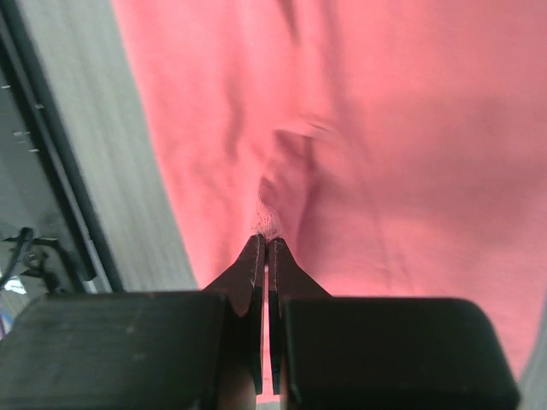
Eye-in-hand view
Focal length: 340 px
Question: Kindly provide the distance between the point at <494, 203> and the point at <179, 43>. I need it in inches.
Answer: I get 6.9 in.

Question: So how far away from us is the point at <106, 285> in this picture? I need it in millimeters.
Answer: 301 mm from the camera.

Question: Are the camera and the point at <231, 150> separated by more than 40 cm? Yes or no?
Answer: no

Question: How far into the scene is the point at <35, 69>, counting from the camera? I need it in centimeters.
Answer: 21.6 cm or so.

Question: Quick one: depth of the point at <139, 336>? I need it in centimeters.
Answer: It's 3.2 cm away.

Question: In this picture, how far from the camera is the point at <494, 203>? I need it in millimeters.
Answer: Looks like 160 mm.

